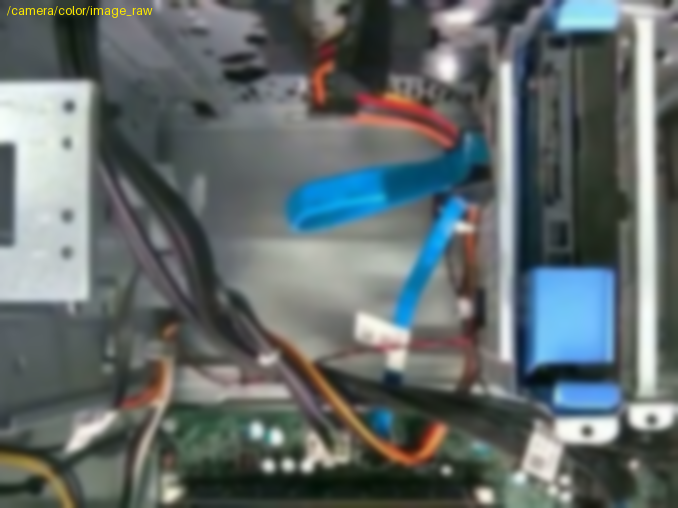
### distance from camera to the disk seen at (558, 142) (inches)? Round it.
8

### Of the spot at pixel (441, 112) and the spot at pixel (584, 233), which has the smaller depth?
spot at pixel (584, 233)

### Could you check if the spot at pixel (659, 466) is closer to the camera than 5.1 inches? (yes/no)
No.

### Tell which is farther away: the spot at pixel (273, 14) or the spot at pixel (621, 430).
spot at pixel (621, 430)

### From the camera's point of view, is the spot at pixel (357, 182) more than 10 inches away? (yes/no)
No.

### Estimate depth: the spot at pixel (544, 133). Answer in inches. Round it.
8

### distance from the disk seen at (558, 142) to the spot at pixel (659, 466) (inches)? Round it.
7

